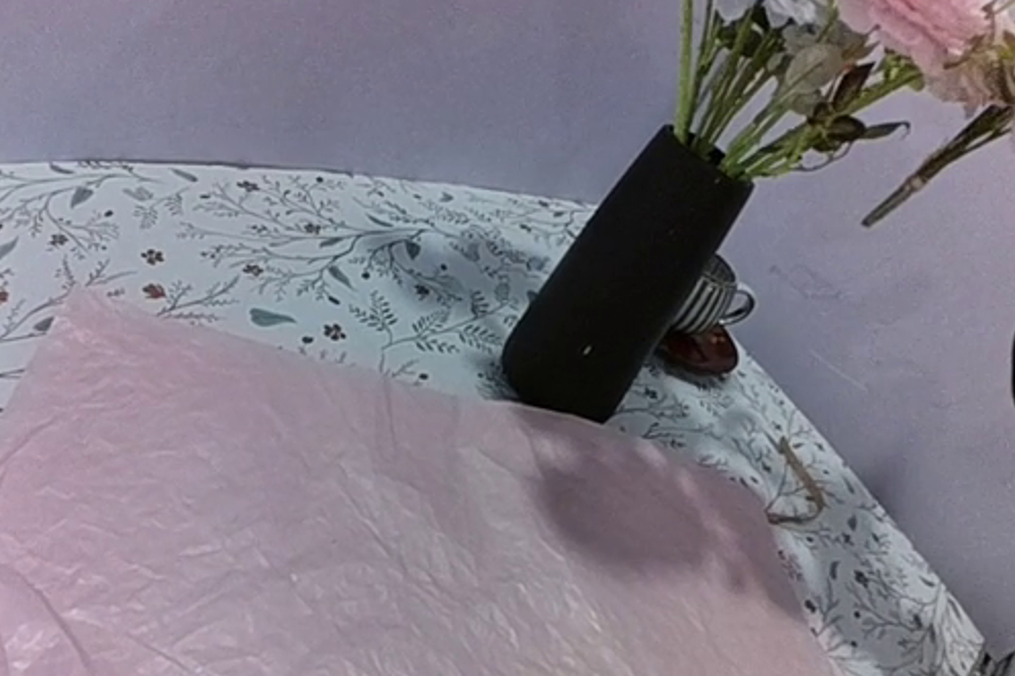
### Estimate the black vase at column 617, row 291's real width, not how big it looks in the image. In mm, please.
83

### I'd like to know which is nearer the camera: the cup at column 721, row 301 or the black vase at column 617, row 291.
black vase

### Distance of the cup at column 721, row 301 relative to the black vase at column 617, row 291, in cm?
25.3

